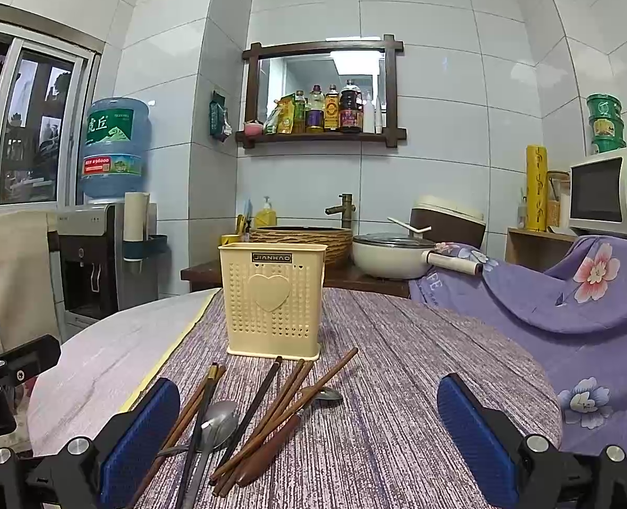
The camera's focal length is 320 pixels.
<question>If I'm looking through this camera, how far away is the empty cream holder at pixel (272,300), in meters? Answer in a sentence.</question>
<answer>In camera coordinates, the empty cream holder at pixel (272,300) has a depth of 0.420 meters.</answer>
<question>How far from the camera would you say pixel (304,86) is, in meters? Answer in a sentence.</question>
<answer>From the viewpoint of this photo, pixel (304,86) is 1.411 meters away.</answer>
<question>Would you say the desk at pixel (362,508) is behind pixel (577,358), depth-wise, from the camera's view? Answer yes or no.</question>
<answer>no</answer>
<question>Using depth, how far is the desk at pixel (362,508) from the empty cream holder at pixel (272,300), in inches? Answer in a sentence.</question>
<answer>distance from the desk at pixel (362,508) to the empty cream holder at pixel (272,300) is roughly 11.3 inches</answer>
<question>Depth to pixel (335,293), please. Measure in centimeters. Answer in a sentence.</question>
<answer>The estimated depth of pixel (335,293) from the camera is 82.3 centimeters.</answer>
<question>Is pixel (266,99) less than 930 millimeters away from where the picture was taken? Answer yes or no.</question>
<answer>no</answer>
